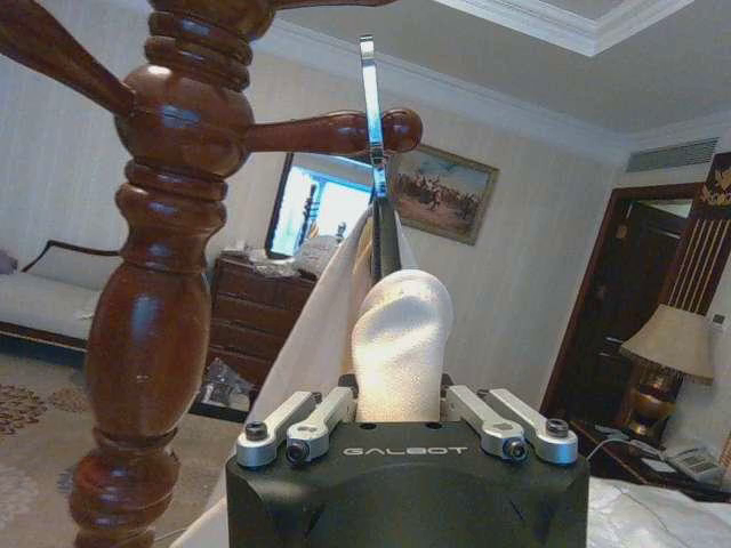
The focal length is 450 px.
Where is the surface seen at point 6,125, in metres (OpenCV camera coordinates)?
(-2.415, -1.040, 2.983)

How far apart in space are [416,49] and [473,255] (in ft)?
5.039

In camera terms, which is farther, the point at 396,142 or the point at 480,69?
the point at 480,69

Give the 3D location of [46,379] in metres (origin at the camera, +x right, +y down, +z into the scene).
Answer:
(-1.828, 0.565, 2.536)

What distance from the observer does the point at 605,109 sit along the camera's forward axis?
121.84 inches

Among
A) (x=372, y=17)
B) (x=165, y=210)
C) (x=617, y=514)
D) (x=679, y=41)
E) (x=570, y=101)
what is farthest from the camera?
(x=570, y=101)

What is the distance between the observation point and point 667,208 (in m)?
3.199

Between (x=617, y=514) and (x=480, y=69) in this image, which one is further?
(x=480, y=69)

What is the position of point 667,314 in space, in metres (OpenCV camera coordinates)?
(1.581, 0.181, 2.356)

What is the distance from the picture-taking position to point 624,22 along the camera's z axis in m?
2.150

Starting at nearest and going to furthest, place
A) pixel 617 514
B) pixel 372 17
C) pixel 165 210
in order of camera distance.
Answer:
pixel 165 210 → pixel 617 514 → pixel 372 17

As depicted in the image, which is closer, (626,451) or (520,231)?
(626,451)

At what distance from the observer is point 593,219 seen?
360.9cm

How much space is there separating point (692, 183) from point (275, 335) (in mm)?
2822

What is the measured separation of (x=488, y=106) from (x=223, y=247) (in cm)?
222.8

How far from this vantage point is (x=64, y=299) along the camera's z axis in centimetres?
271.9

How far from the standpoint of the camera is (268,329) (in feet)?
9.555

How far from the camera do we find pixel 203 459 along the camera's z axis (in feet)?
7.249

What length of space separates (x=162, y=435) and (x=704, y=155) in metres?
3.443

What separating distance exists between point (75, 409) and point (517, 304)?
10.111 feet

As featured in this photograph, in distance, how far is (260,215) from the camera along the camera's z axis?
3263 mm

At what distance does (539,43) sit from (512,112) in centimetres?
96.3

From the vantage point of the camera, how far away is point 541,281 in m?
3.640
